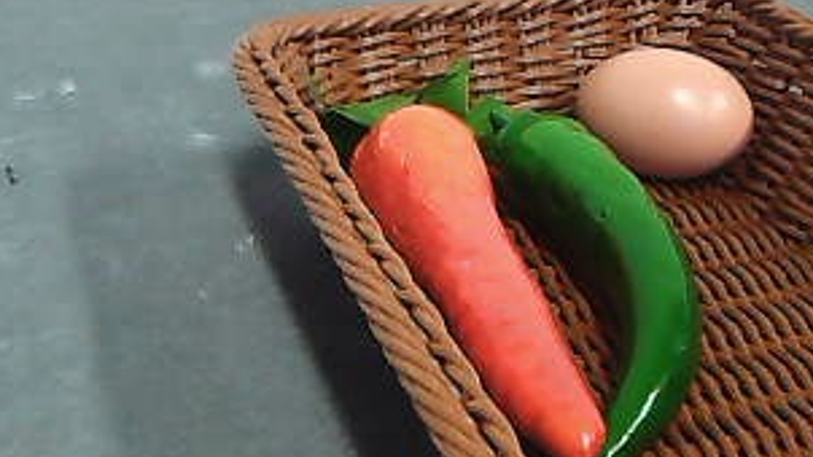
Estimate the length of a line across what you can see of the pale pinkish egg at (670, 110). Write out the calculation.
Actual span ≈ 5.3 cm
Edges: (616, 56), (725, 165)
Span in pixels = √((725 - 616)² + (165 - 56)²) = 154 px
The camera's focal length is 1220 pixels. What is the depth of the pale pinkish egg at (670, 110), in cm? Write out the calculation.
Distance = focal length × actual span / span in pixels = 1220 × 5.3 / 154 = 42.0 cm
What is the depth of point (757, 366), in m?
0.337
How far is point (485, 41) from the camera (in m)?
0.444
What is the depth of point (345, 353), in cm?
36.9
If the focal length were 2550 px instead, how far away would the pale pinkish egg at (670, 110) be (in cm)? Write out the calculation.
Distance = focal length × actual span / span in pixels = 2550 × 5.3 / 154 = 87.8 cm
